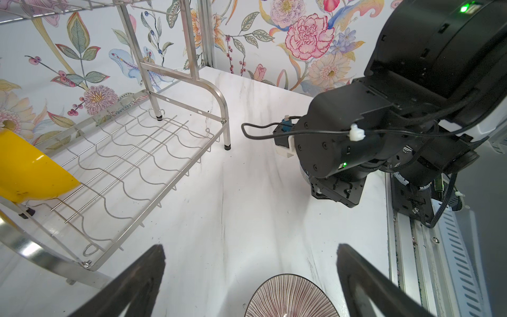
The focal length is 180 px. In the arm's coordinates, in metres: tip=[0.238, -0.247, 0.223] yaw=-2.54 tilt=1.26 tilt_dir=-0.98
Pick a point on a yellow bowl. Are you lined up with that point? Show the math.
Yellow bowl: at (51, 182)
Where the gripper would land if it went straight down: (245, 305)
Gap right in the image ≈ -0.273 m
Gap up in the image ≈ 0.123 m
Image right, in the arm's axes = (cos(yaw), sin(yaw)) = (cos(-2.54), sin(-2.54)) = (-0.824, -0.566)
Image up, in the arm's axes = (-sin(yaw), cos(yaw)) = (0.566, -0.824)
Move = gap right × image right + gap up × image up = -0.273 × (-0.824, -0.566) + 0.123 × (0.566, -0.824) = (0.295, 0.053) m
New position = tip + move = (0.238, -0.247) + (0.295, 0.053) = (0.533, -0.194) m
Distance to move = √(0.295² + 0.053²) = 0.300 m
Lined up (within 0.02 m)? 0.300 ≥ 0.02, so no
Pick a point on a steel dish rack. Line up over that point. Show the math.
Steel dish rack: at (141, 148)
Where the gripper would land if it went straight down: (245, 305)
Gap right in the image ≈ -0.259 m
Gap up in the image ≈ 0.296 m
Image right, in the arm's axes = (cos(yaw), sin(yaw)) = (cos(-2.54), sin(-2.54)) = (-0.824, -0.566)
Image up, in the arm's axes = (-sin(yaw), cos(yaw)) = (0.566, -0.824)
Move = gap right × image right + gap up × image up = -0.259 × (-0.824, -0.566) + 0.296 × (0.566, -0.824) = (0.381, -0.097) m
New position = tip + move = (0.238, -0.247) + (0.381, -0.097) = (0.619, -0.344) m
Distance to move = √(0.381² + (-0.097)²) = 0.393 m
Lined up before the move (within 0.02 m)? 0.393 ≥ 0.02, so no
